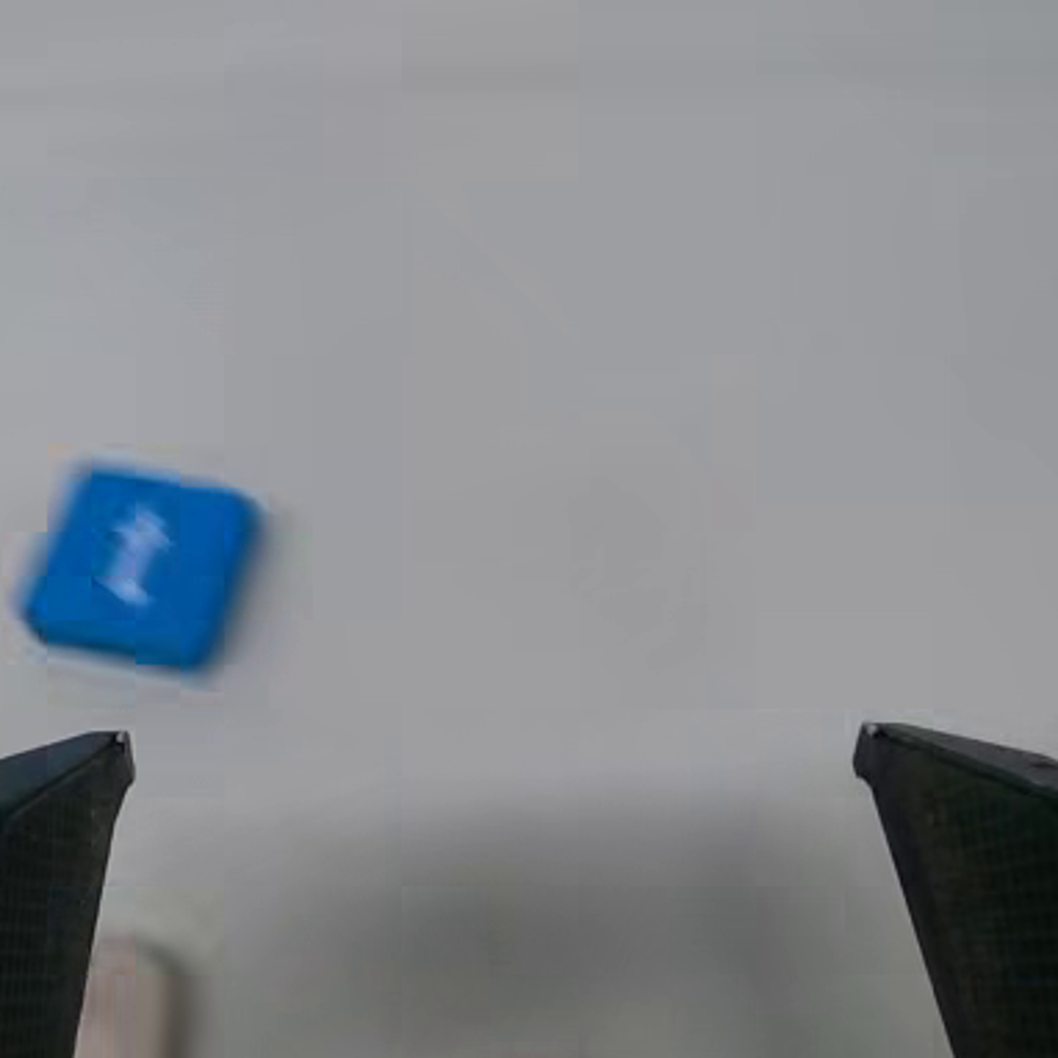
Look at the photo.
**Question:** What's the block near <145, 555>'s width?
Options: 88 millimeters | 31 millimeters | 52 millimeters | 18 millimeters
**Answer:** 31 millimeters

